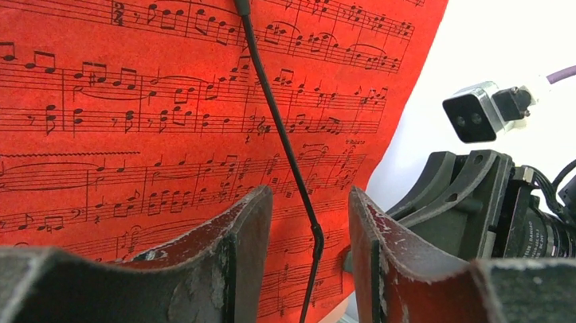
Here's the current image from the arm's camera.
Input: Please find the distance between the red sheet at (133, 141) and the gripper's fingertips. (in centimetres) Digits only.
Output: 7
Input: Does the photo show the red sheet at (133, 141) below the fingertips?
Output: no
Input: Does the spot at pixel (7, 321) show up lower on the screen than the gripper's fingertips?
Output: yes
